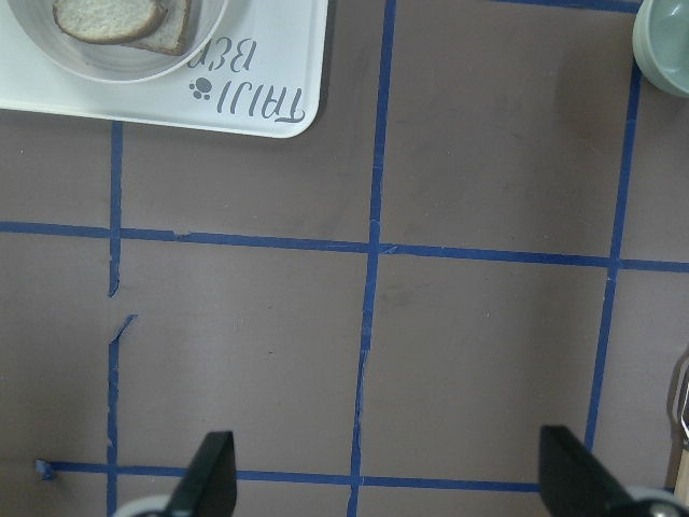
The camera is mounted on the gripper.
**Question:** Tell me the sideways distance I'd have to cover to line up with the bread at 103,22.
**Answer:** About 21.4 cm left.

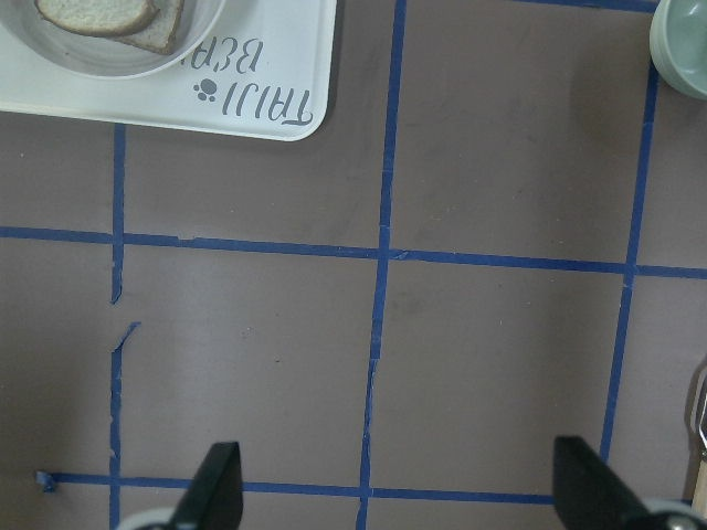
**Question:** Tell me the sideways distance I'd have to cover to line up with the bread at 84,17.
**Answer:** About 22.7 cm left.

